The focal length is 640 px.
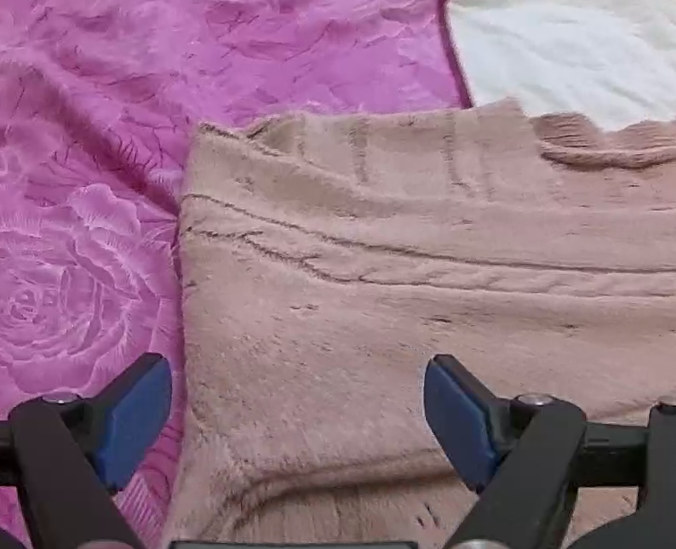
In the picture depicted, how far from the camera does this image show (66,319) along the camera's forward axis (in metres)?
0.236

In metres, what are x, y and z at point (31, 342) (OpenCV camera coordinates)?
(-0.119, 0.028, 0.227)

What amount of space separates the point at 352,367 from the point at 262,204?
8.8cm

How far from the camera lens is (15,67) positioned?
354mm

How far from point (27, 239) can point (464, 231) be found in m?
0.195

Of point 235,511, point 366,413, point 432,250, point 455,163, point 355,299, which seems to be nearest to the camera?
point 235,511

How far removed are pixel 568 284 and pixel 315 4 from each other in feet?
0.998

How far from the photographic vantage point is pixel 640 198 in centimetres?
31.4

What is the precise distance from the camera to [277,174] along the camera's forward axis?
28.3 centimetres

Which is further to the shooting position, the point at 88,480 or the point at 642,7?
the point at 642,7

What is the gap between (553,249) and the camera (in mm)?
270

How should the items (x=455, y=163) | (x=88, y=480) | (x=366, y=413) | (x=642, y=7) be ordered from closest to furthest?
(x=88, y=480) < (x=366, y=413) < (x=455, y=163) < (x=642, y=7)

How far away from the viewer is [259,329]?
0.216 m

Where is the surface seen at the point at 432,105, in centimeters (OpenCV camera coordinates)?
(5.7, -9.9, 36.4)

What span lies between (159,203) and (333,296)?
4.26 inches

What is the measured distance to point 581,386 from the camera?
0.213m

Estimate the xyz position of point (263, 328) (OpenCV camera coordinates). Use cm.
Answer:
(-2.5, 1.9, 21.7)

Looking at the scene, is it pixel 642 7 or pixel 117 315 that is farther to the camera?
pixel 642 7

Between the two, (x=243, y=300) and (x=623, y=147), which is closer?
(x=243, y=300)

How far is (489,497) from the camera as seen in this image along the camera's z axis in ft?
0.247

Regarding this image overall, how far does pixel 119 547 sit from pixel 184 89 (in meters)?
0.318

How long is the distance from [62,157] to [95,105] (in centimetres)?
3.8

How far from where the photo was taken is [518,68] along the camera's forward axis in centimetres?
39.9
